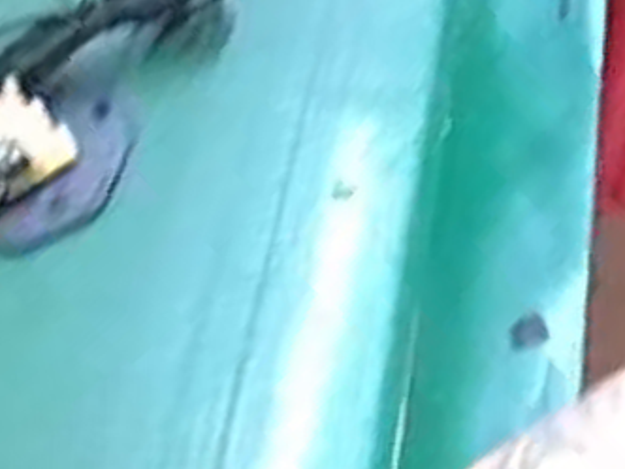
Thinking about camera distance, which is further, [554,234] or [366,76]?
[366,76]

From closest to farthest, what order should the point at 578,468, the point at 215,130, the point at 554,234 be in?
the point at 578,468, the point at 554,234, the point at 215,130

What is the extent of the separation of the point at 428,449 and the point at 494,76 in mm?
169

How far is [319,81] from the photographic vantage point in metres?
0.541

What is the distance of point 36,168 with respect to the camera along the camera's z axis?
505mm

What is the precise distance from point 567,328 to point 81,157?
18.8cm

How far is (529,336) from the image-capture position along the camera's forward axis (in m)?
0.448

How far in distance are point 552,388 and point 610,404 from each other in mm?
133

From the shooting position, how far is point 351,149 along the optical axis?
1.709ft

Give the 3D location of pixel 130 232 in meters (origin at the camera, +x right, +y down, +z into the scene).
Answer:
(-0.064, -0.001, 0.499)

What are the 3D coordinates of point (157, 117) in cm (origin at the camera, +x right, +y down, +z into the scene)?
(-5.8, -4.3, 53.0)

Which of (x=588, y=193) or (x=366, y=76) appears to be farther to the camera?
(x=366, y=76)

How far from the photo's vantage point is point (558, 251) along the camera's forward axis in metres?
0.472

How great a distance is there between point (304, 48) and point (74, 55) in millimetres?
88

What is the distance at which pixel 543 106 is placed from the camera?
20.31 inches

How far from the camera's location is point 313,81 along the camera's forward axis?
54.1 cm

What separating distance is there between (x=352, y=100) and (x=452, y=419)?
0.154 meters

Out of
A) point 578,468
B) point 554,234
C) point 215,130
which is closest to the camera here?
point 578,468

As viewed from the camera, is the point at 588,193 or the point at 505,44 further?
the point at 505,44

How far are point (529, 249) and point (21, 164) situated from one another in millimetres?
180

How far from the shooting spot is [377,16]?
0.559 m

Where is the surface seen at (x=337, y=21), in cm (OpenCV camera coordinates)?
(1.0, -8.3, 55.8)

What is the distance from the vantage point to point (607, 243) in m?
1.489
